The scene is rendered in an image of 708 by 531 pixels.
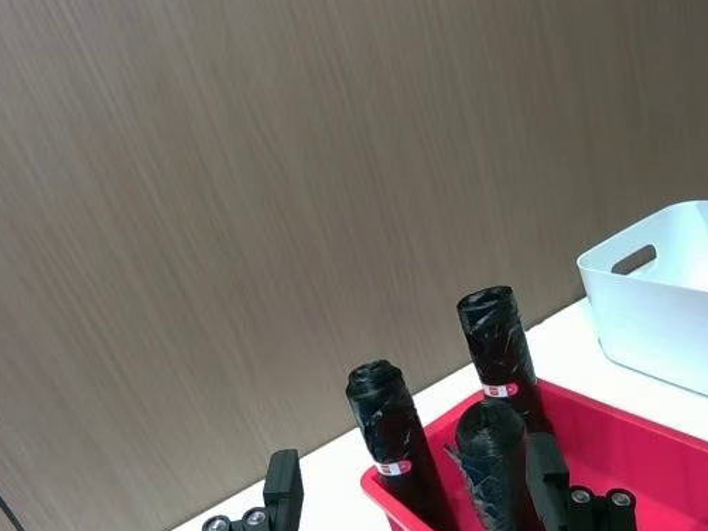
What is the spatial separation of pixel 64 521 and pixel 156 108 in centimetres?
38.4

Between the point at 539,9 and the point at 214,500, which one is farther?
the point at 539,9

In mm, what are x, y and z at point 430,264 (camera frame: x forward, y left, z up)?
(628, -87, 0)

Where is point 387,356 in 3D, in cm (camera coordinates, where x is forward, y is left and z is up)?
(62.7, -3.9, -10.3)

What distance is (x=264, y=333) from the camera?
1.857 ft

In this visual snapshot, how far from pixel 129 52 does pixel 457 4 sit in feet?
1.083

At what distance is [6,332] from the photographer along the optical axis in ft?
1.566

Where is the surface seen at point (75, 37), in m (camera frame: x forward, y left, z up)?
(0.464, 0.223, 0.183)

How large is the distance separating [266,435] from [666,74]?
683mm

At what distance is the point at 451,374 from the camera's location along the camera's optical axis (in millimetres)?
664

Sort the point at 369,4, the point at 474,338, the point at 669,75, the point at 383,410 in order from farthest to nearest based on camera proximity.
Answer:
1. the point at 669,75
2. the point at 369,4
3. the point at 474,338
4. the point at 383,410

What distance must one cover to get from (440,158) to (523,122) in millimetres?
121

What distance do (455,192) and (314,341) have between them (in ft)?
0.747

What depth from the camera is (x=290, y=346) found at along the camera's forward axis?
57.9 cm

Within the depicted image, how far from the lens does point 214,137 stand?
0.516 meters

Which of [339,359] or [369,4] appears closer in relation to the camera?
[369,4]

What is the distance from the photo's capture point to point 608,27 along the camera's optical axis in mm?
668

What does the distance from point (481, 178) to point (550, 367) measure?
0.229 m

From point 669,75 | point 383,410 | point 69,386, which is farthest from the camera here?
point 669,75

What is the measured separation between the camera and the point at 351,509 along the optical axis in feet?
1.668

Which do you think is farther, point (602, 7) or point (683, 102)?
point (683, 102)

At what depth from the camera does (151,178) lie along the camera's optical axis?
50.2cm

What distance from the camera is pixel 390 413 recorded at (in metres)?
0.374
